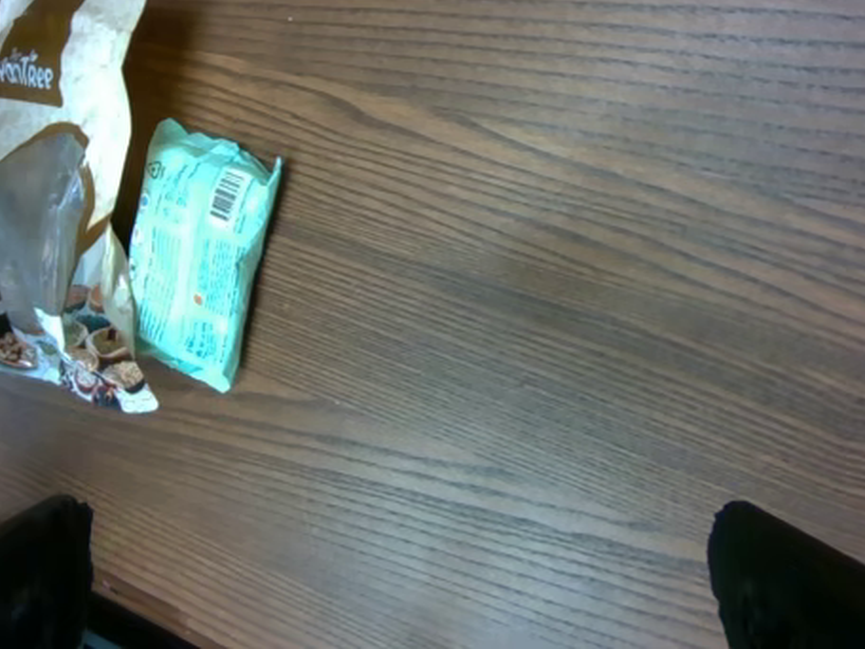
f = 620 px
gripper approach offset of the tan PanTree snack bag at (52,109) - 23.9 cm
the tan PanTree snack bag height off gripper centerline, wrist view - 3.4 cm up
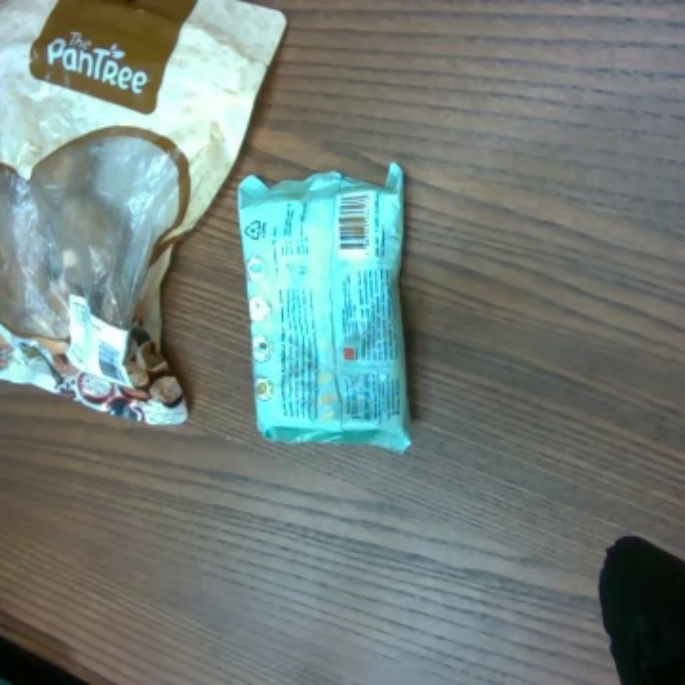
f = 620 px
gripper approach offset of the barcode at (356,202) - 19.7 cm
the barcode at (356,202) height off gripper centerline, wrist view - 1.4 cm up
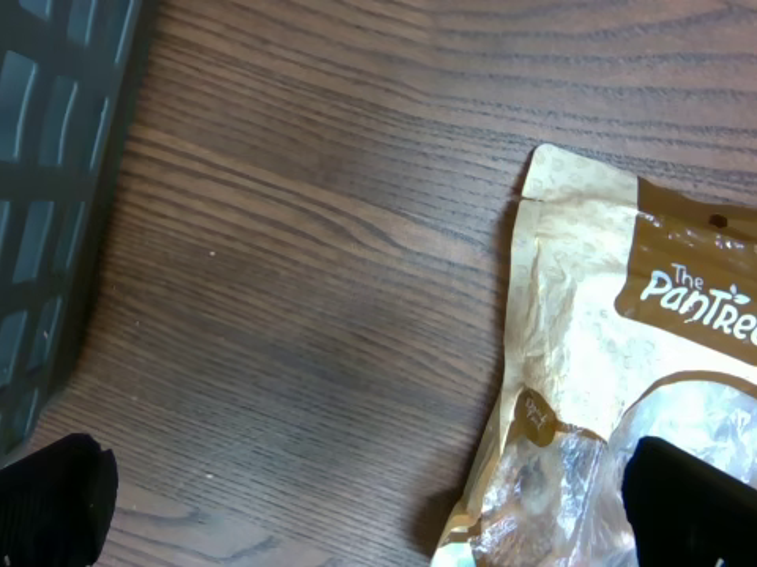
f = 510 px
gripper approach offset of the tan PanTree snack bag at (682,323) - 9.8 cm
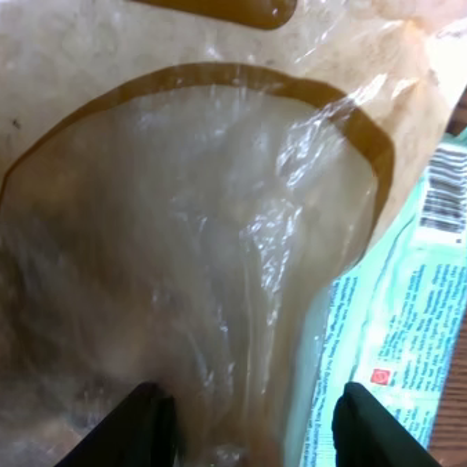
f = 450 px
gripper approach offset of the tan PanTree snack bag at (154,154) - 3.6 cm
